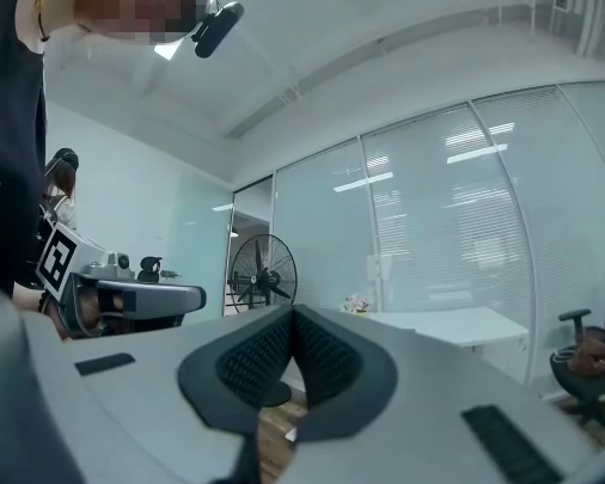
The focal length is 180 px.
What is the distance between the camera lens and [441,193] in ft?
3.628

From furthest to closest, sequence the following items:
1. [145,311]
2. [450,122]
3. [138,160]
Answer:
[138,160]
[450,122]
[145,311]

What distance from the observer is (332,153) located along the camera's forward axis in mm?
1689

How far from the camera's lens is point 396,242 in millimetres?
1269

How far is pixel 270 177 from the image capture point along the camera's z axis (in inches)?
87.20

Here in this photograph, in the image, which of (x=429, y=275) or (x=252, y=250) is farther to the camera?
(x=252, y=250)

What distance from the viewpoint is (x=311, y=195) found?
177.1cm

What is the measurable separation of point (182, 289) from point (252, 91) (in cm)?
282.4

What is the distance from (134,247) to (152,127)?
5.313 feet

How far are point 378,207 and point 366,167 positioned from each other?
39.0cm

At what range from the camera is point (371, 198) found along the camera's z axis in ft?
4.664

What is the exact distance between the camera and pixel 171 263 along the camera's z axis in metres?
1.822

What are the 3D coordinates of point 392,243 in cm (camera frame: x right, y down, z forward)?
(67.2, 1.9, 128.4)

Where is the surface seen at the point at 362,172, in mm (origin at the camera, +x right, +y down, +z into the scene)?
(543, -604, 1488)

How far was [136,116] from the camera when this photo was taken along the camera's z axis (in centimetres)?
146.6

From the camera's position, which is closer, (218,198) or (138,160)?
(138,160)

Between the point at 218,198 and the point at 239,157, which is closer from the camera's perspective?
the point at 218,198

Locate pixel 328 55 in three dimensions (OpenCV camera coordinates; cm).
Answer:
(32.8, -207.4, 140.2)

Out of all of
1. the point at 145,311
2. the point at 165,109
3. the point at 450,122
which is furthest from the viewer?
the point at 165,109

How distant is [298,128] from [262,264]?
5.702 ft

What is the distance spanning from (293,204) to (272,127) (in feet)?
4.744

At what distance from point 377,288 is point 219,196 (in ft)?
7.669

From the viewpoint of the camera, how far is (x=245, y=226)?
239.1 cm
